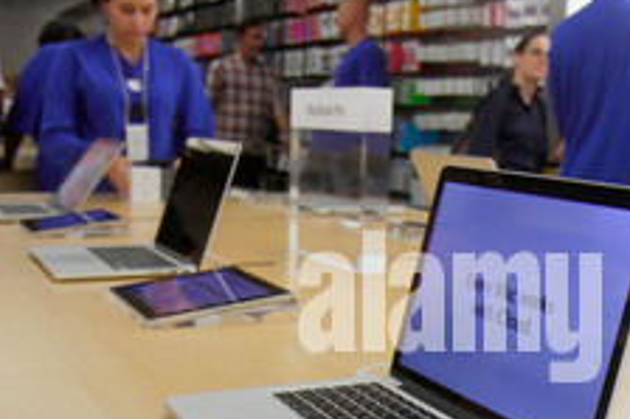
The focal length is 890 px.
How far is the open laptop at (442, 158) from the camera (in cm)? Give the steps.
Endpoints: (413, 169), (497, 169)
Real span ≈ 24.2 cm
Span in the image = 497 − 413 = 84 px
Depth = focal length × real span ÷ span in the image = 890 × 24.2 ÷ 84 = 256.4 cm
